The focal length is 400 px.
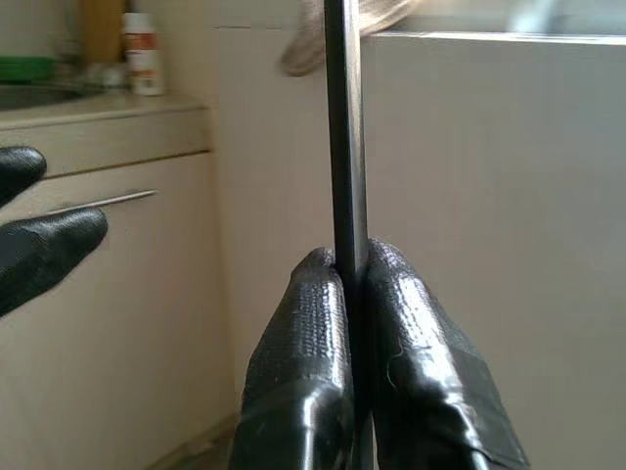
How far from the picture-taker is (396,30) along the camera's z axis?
0.360 metres

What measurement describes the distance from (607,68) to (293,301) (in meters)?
0.248

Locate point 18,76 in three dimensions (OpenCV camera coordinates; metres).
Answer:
(-0.637, -0.332, 0.852)

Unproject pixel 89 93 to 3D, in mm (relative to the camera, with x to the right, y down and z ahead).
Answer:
(-428, -262, 754)

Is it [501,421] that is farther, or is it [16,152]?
[16,152]

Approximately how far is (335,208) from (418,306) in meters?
0.027

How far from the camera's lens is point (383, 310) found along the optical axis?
0.224 feet

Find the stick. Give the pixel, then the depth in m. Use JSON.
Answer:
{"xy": [343, 126], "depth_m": 0.085}

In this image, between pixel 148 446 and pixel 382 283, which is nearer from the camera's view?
pixel 382 283

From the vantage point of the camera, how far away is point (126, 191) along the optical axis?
63.1 centimetres

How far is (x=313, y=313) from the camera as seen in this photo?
0.216 feet

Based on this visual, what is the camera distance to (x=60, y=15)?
3.103ft

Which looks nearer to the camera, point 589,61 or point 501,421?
point 501,421

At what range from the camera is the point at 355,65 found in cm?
8.6

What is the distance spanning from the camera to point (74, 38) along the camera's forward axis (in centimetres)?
95.7

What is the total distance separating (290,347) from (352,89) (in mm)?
55

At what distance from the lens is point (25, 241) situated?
139mm

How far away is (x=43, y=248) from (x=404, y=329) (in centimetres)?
13.7
